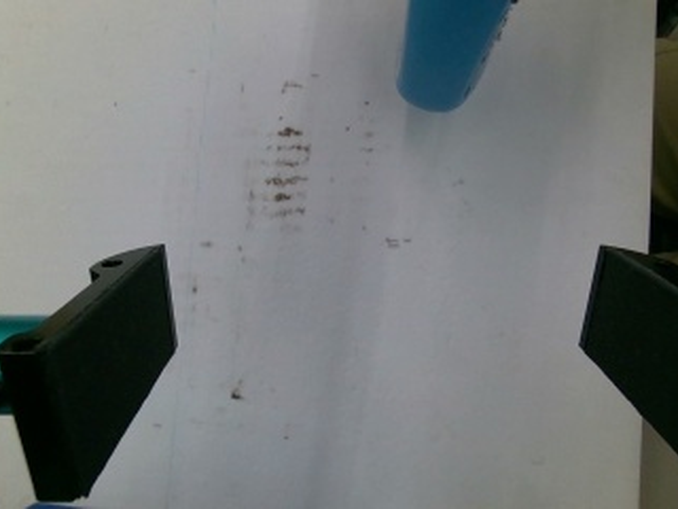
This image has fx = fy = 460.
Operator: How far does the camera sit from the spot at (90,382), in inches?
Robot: ~2.8 in
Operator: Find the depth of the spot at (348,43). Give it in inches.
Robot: ~12.6 in
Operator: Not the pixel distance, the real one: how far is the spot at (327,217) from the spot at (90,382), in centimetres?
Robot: ~24.5 cm
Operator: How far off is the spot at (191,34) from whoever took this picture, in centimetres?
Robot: ~32.9 cm
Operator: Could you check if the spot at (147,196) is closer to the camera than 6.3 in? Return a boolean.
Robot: false
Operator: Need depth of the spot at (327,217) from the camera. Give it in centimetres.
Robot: ~31.1 cm
